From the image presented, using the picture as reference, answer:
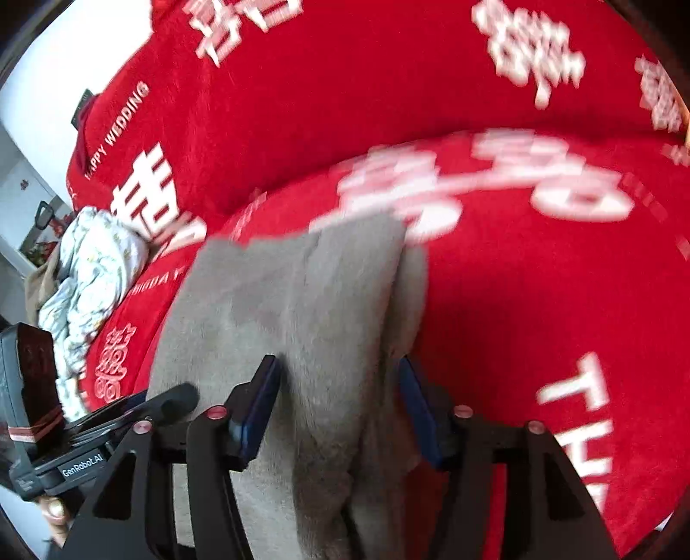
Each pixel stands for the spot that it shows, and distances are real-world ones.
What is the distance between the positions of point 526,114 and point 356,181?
29.5 cm

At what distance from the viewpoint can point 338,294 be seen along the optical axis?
5.62 inches

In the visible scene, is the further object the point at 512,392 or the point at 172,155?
the point at 172,155

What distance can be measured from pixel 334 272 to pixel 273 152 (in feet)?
1.126

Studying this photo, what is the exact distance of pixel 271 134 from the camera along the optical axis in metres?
0.365

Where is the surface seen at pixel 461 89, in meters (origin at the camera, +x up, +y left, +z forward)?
(0.285, -0.171, 0.258)

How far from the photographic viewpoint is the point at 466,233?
19.8 cm

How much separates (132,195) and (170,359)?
0.656 meters

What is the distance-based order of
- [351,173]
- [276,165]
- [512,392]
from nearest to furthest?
[512,392] → [351,173] → [276,165]

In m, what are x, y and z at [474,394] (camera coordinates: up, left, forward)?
(-0.056, -0.076, 0.127)

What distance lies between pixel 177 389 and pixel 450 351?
175mm

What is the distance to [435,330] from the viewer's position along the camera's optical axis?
0.527 ft

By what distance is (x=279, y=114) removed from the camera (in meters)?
0.340

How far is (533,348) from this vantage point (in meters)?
0.123

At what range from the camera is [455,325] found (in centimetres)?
15.6

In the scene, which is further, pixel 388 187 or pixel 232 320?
pixel 388 187

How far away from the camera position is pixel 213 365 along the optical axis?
16.2 cm

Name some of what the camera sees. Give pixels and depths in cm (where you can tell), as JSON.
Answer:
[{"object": "grey garment", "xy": [294, 323], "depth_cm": 14.4}, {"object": "crumpled white patterned cloth", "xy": [94, 276]}]
